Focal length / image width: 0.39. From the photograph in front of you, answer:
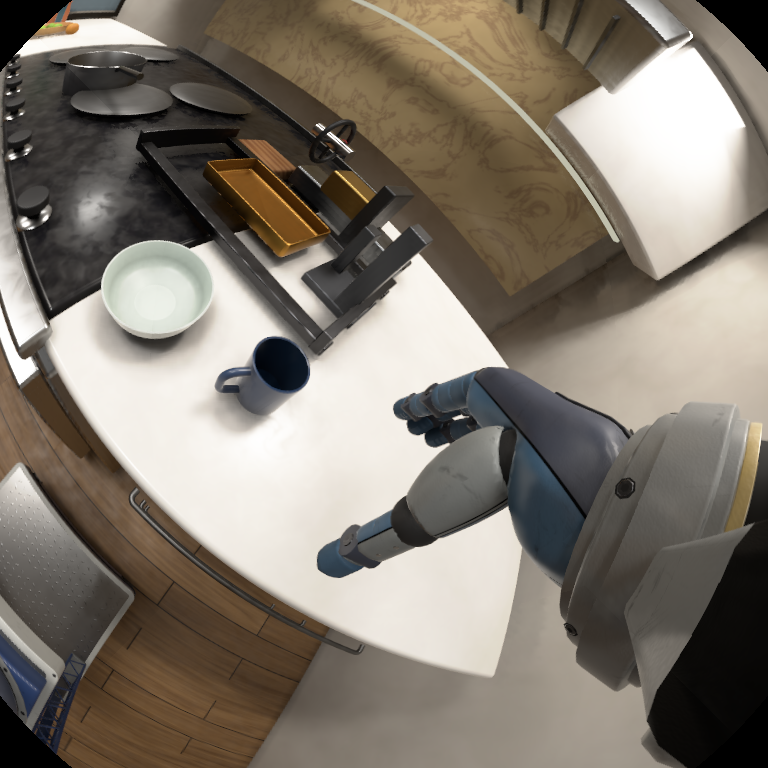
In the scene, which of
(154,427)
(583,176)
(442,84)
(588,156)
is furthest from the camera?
(442,84)

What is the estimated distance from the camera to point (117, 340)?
266 mm

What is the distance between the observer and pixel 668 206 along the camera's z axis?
0.78 metres

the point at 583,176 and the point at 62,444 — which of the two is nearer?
the point at 62,444

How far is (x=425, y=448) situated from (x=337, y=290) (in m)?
0.36

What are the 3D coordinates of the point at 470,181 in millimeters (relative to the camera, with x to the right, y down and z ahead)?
(557, -1305, 1559)

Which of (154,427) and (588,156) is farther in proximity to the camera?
(588,156)

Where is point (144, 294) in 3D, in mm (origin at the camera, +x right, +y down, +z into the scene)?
(-330, -123, 305)

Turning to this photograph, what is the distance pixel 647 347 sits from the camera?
972 mm

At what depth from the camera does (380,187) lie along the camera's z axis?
2181mm

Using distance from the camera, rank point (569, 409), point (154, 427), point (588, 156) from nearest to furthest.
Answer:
point (569, 409)
point (154, 427)
point (588, 156)

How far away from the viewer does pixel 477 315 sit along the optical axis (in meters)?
2.56

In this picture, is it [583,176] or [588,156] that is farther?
[583,176]

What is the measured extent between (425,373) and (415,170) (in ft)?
5.57

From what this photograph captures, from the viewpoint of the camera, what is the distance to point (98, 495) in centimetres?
69.0

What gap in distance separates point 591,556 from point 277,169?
0.88m

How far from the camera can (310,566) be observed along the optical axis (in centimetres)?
32.7

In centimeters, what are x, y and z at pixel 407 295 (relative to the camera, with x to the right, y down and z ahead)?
(6.5, -24.5, 80.0)

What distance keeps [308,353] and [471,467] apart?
0.44m

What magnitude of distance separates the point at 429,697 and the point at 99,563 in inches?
43.07

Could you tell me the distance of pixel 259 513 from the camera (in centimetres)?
31.8

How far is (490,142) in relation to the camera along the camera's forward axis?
4.429 feet

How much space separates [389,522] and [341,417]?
1.263 feet
